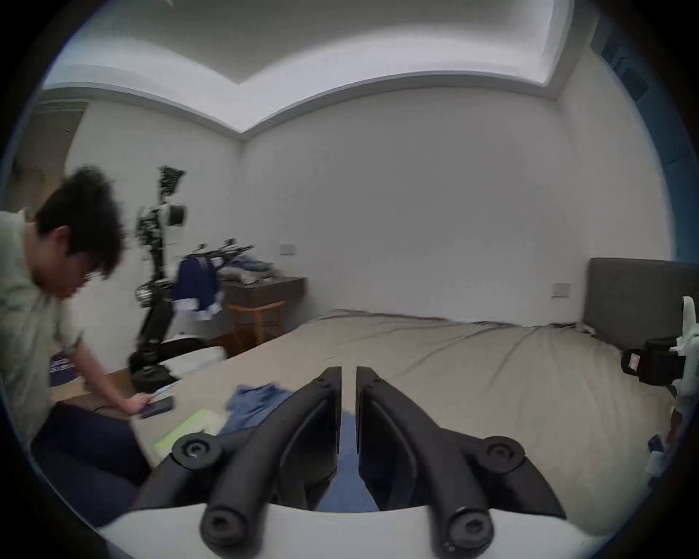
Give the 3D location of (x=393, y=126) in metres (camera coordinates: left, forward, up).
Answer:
(-0.333, 1.285, 1.181)

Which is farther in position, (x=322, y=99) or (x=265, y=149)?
(x=265, y=149)

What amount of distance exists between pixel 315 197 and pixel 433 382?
5.064 feet

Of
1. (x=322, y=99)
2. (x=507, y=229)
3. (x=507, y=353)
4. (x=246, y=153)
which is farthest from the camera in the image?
(x=246, y=153)

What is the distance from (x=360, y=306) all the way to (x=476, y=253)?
3.016ft

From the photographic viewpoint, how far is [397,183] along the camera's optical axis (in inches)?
53.05

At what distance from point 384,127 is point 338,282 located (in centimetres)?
130.0

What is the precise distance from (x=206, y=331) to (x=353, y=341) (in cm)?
150.1

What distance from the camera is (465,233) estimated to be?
3.974ft

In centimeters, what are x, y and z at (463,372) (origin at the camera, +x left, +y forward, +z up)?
(-43.4, 66.8, -35.2)

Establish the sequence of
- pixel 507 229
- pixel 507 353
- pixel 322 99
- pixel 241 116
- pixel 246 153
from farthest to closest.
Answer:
pixel 246 153 > pixel 241 116 > pixel 322 99 > pixel 507 229 > pixel 507 353

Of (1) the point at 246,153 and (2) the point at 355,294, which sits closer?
(2) the point at 355,294

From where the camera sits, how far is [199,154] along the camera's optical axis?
1471mm

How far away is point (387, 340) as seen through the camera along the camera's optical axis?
1.021 meters

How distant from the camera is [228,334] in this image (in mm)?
1668

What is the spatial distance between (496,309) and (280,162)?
2198mm

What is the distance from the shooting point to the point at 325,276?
1661 millimetres

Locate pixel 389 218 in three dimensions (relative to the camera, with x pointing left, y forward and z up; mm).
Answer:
(-278, 1406, 435)

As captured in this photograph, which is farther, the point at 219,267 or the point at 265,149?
the point at 265,149

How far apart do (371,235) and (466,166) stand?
0.849 metres

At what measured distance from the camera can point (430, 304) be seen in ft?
4.461

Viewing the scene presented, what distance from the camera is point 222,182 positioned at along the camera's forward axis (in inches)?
70.73

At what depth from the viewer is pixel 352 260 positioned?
155.6 cm
